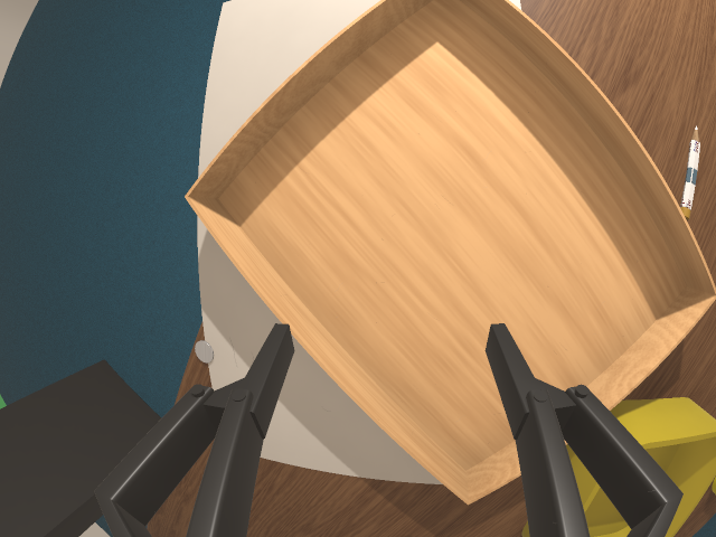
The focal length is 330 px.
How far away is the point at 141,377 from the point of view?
1.398 meters

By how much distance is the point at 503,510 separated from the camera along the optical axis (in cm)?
24.0

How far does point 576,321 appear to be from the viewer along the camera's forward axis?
0.204 meters

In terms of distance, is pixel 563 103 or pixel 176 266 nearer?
pixel 563 103

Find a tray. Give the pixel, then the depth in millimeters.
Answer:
[454, 226], 215 millimeters

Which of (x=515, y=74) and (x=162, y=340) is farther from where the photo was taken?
(x=162, y=340)

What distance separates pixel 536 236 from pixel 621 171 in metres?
0.089

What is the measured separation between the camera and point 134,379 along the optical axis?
1416mm

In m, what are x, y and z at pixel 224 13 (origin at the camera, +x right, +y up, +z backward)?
(-0.130, 0.238, -0.231)

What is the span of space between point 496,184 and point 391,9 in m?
0.143

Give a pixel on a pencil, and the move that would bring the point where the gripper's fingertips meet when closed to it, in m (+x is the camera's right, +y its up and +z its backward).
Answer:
(690, 175), offset (0.250, 0.104, -0.033)

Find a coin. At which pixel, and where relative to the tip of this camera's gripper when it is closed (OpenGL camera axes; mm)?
[204, 351], offset (-154, -48, -149)

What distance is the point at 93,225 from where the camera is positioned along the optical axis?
4.413 ft

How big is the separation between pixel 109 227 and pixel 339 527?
5.447 ft

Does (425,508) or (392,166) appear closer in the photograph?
(392,166)

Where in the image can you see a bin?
(675, 460)

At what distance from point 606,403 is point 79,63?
2628 mm

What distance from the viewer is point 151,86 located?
1166 mm

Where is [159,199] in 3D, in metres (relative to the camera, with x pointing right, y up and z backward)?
(-0.846, 0.288, -1.217)

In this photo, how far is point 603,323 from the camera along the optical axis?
199mm

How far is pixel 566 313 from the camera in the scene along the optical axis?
8.07 inches
